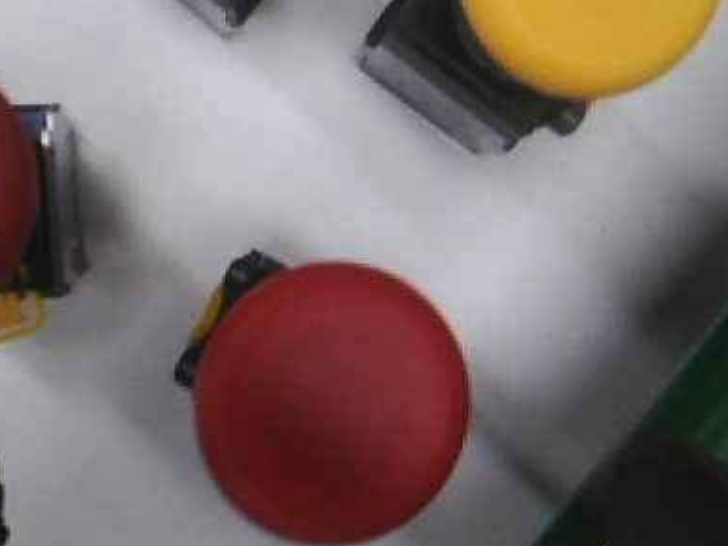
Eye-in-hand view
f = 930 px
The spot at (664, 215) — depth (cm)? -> 21.2
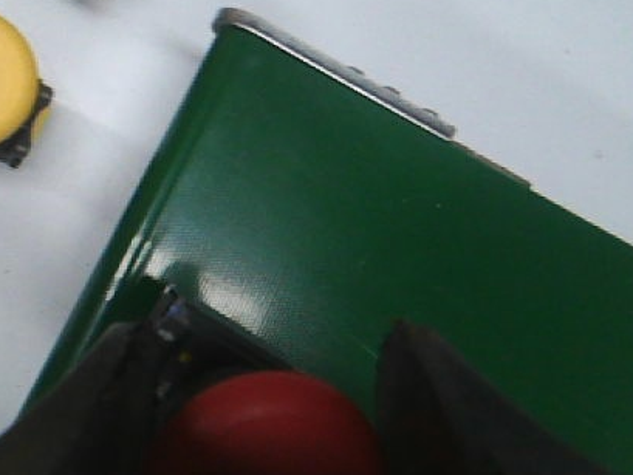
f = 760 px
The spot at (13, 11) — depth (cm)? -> 26.2
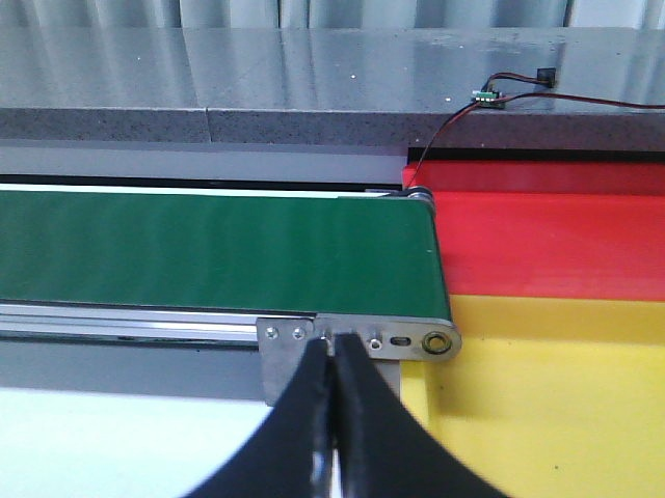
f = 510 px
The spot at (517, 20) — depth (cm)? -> 107.8
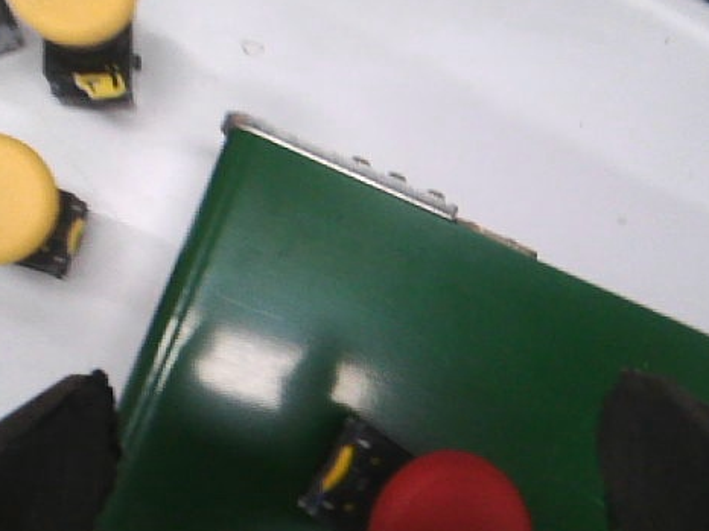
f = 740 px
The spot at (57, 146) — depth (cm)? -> 28.7
